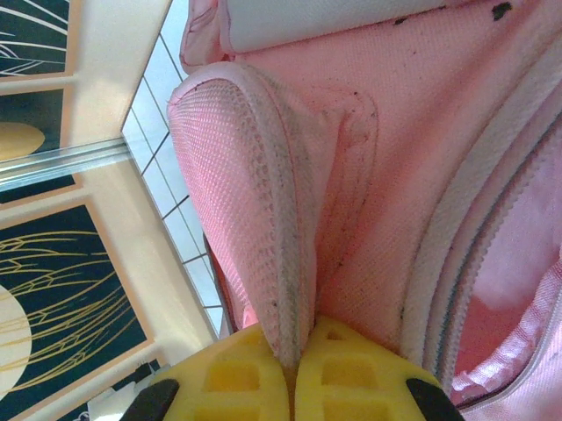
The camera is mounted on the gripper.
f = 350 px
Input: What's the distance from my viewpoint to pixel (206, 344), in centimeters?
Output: 76.9
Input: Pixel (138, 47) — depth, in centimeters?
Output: 47.9
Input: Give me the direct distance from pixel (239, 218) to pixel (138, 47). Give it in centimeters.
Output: 49.3
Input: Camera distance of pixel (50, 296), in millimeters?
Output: 639
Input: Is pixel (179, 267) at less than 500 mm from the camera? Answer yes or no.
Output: No
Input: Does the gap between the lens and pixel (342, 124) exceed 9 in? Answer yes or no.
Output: No
